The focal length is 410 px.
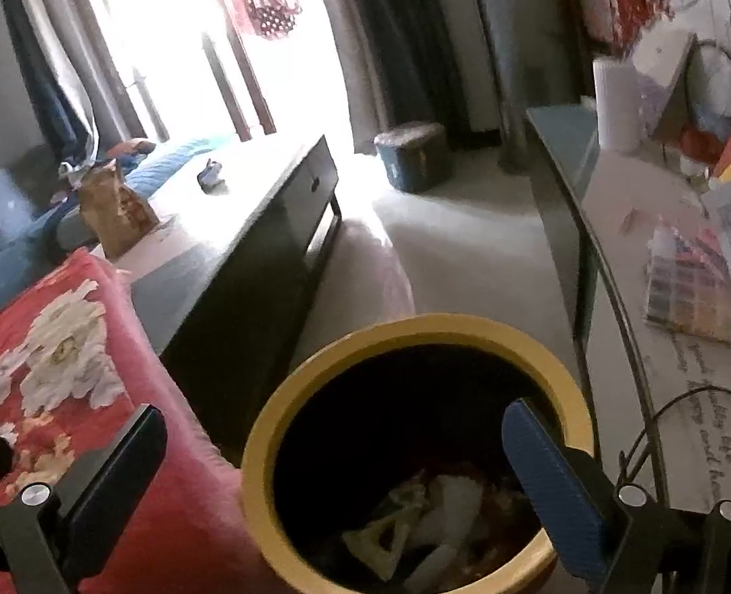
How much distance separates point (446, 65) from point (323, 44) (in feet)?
3.805

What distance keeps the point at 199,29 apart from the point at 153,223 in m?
1.567

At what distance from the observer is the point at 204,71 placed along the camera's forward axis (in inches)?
85.31

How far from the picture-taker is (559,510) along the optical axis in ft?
0.253

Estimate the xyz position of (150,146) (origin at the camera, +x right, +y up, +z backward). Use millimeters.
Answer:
(-1311, 943, -2201)

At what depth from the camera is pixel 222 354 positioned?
783 mm

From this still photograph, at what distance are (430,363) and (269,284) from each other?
2.292ft

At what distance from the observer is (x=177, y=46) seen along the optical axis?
206.0cm

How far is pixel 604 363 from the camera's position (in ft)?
1.780

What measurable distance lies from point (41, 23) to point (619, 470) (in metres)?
3.369

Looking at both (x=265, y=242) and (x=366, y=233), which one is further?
(x=366, y=233)

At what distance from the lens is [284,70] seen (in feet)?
7.984

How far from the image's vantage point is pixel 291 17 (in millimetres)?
2333

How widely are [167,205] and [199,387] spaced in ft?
2.710

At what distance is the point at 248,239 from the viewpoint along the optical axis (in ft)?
2.987

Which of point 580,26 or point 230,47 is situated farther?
point 230,47

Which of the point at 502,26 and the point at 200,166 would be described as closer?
the point at 502,26

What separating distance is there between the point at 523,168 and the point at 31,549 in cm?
184.6

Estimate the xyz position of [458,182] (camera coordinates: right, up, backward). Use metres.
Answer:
(0.409, 0.494, -1.727)

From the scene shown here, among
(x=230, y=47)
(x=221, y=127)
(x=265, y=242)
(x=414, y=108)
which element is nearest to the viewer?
(x=265, y=242)

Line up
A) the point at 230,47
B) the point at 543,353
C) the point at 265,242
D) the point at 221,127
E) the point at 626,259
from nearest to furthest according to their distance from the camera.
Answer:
1. the point at 543,353
2. the point at 626,259
3. the point at 265,242
4. the point at 230,47
5. the point at 221,127

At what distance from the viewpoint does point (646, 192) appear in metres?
0.577

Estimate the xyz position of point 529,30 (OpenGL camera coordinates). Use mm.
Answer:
(644, 997, -1244)
